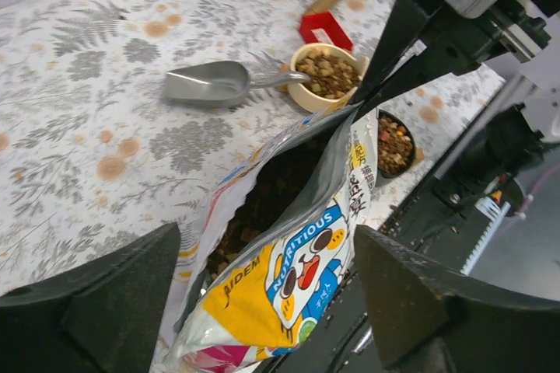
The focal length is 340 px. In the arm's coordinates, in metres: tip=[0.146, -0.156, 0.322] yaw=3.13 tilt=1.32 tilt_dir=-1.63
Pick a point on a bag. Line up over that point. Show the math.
Bag: at (255, 315)
Spot straight below the gripper: (243, 273)
Error right in the picture: about 0.013 m
Error up in the picture: about -0.025 m
Picture right, in the arm's axes = (cos(yaw), sin(yaw)) = (cos(3.13), sin(3.13)) = (-1.000, 0.012)
Picture up, in the arm's axes = (-sin(yaw), cos(yaw)) = (-0.012, -1.000)
Move = error right * picture right + error up * picture up = 0.013 * (-1.000, 0.012) + (-0.025) * (-0.012, -1.000) = (-0.013, 0.025) m
Target = tip + move = (0.146, -0.156) + (-0.013, 0.025) = (0.133, -0.131) m
Length of the move = sqrt((-0.013)^2 + 0.025^2) = 0.028 m
Lined up before moving (within 0.02 m)? 0.028 >= 0.02, so no
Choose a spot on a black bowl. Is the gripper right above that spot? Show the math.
Black bowl: at (413, 153)
Spot straight below the gripper: (243, 273)
Error right in the picture: about 0.273 m
Error up in the picture: about 0.226 m
Picture right, in the arm's axes = (cos(yaw), sin(yaw)) = (cos(3.13), sin(3.13)) = (-1.000, 0.012)
Picture up, in the arm's axes = (-sin(yaw), cos(yaw)) = (-0.012, -1.000)
Move = error right * picture right + error up * picture up = 0.273 * (-1.000, 0.012) + 0.226 * (-0.012, -1.000) = (-0.276, -0.223) m
Target = tip + move = (0.146, -0.156) + (-0.276, -0.223) = (-0.130, -0.379) m
Length of the move = sqrt((-0.276)^2 + (-0.223)^2) = 0.355 m
Lined up (within 0.02 m)? 0.355 >= 0.02, so no
